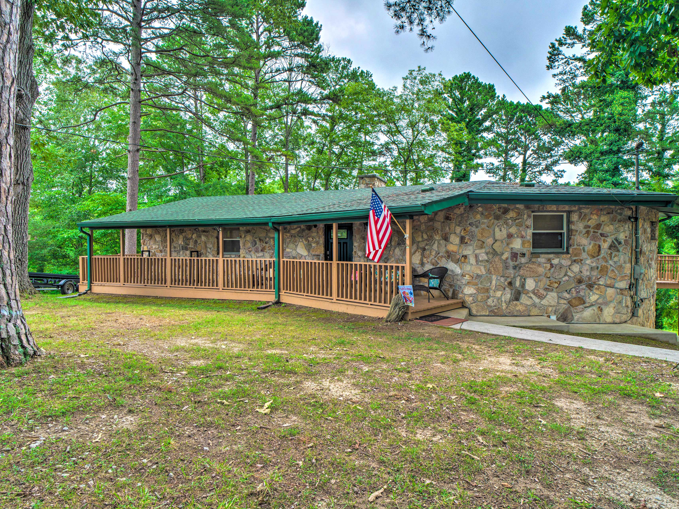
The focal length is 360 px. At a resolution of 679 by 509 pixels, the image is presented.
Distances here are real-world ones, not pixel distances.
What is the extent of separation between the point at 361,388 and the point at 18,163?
11.4 meters

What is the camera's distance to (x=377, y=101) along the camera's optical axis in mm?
21813

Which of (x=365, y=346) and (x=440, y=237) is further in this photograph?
(x=440, y=237)

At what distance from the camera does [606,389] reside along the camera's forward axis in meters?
3.60

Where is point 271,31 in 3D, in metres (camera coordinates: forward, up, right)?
(19.65, 12.02, -3.66)

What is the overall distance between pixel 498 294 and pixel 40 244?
70.3 feet

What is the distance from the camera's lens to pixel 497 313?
25.3ft

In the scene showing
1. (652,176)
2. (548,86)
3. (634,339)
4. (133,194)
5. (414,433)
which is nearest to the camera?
(414,433)

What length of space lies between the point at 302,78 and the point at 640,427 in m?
21.2

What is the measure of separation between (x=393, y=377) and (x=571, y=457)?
1.79 metres

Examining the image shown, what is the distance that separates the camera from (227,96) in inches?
561

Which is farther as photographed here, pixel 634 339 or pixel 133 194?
pixel 133 194

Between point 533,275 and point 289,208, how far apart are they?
6563 mm

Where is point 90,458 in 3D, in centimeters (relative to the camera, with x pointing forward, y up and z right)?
(230, -128, -156)

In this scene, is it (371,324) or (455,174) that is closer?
(371,324)

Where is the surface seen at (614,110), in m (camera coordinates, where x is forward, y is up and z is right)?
(18.56, 7.44, 14.20)

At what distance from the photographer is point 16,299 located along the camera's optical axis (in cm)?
384

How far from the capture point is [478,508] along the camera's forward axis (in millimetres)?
1910

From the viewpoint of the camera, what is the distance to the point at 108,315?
7.60 metres

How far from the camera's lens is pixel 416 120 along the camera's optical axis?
2275 centimetres

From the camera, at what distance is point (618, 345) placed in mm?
5537

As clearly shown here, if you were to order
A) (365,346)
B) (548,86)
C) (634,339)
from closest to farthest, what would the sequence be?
(365,346)
(634,339)
(548,86)

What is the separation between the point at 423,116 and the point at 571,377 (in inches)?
837
